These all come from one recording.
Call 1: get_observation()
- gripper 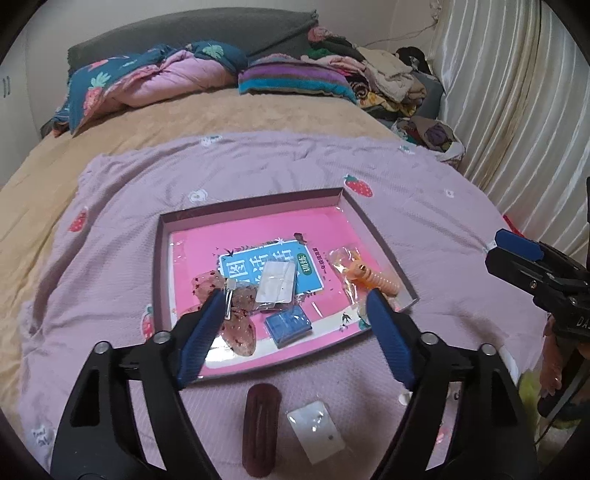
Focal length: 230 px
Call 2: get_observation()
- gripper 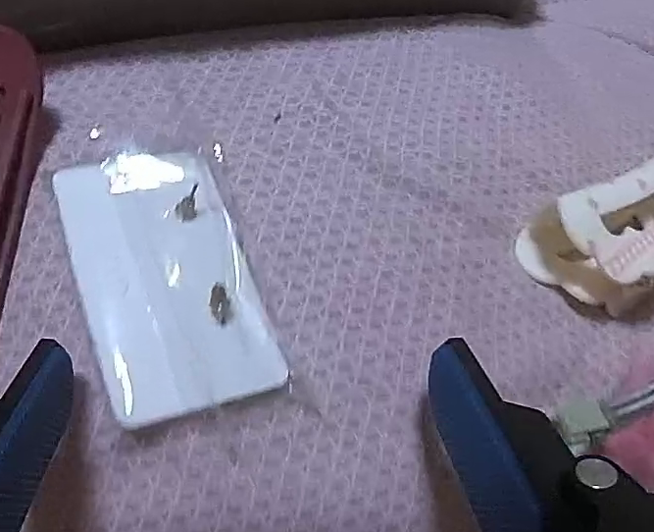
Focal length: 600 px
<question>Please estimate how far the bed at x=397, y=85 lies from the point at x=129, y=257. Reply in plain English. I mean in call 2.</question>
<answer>Around 10.6 cm, point to point.</answer>
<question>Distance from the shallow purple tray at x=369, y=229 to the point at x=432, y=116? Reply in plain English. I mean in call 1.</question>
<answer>181.6 cm</answer>
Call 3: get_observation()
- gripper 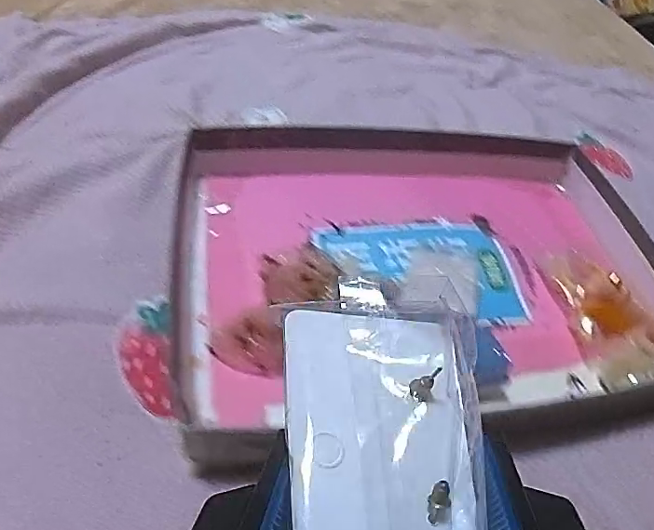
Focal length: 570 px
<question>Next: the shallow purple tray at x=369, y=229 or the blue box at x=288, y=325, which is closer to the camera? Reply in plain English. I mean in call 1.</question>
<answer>The blue box is closer to the camera.</answer>
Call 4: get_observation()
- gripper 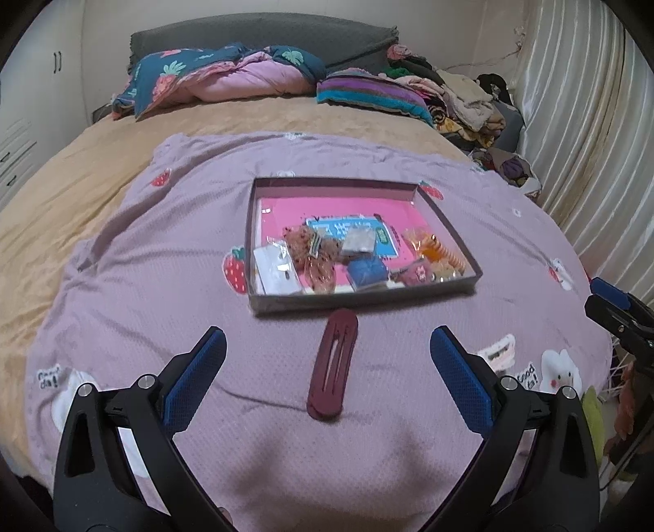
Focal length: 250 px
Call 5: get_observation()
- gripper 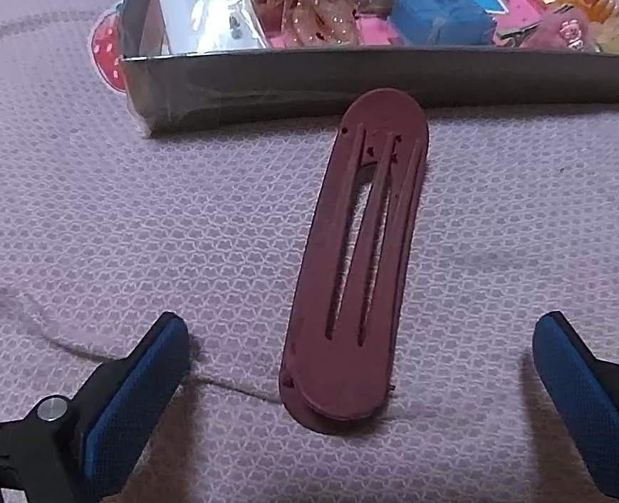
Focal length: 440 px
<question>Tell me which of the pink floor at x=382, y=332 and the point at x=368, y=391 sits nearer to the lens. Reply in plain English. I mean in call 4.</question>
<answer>The point at x=368, y=391, by the look of it.</answer>
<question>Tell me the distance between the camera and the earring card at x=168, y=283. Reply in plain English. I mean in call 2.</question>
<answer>About 13.2 cm from the camera.</answer>
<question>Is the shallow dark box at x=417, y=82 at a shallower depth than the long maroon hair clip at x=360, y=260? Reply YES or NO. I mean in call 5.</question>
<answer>NO</answer>
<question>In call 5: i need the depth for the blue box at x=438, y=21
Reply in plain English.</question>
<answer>Depth: 16.5 cm.</answer>
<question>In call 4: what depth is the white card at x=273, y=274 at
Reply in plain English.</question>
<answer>27.8 cm from the camera.</answer>
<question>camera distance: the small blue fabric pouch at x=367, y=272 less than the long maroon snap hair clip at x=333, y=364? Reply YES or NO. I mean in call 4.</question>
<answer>NO</answer>
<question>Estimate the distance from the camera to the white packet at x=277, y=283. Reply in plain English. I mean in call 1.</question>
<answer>Approximately 25.8 cm.</answer>
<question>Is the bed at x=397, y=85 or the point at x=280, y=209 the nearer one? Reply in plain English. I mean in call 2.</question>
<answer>Going with the point at x=280, y=209.</answer>
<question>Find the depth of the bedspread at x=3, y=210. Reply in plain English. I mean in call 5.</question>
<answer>14.1 cm, roughly.</answer>
